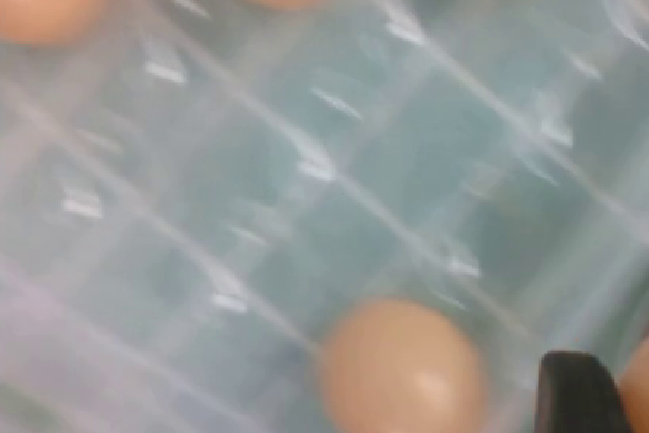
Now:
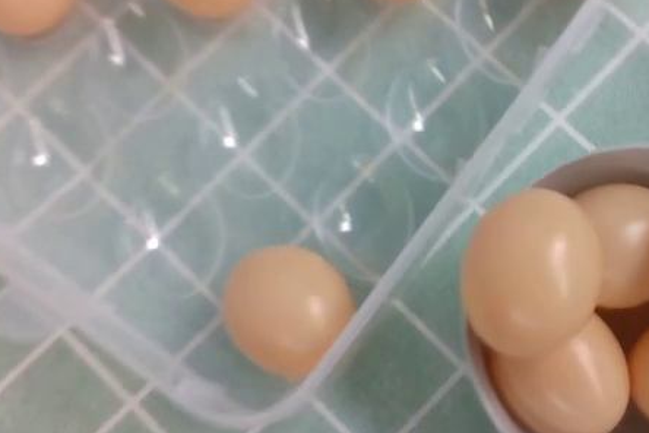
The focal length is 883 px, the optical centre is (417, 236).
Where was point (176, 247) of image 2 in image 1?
[257, 288]
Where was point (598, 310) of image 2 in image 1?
out of view
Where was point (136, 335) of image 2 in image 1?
[224, 392]
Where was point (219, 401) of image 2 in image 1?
out of view
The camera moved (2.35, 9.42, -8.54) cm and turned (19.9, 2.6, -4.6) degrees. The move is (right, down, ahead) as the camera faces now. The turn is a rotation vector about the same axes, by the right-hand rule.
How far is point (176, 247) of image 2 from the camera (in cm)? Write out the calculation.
Same point in image 1: (257, 288)
Lens distortion: small
Corrected for the turn = (257, 288) rotated by (-19.9, -2.6, 4.6) degrees = (182, 601)
Shift in y = 601 - 247 = 354 px
Pixels from centre = 601 - 236 = 365 px
Depth = (focal length × move down - pixels from centre × move ahead) / shift = (883 × 9.42 - 365 × (-8.54)) / 354 = (8317.86 - (-3117.1)) / 354 = 11434.96 / 354 = 32.3 cm
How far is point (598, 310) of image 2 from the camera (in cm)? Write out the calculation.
Same point in image 1: out of view, so can't triangulate
Depth by eye ≈ 30.4 cm
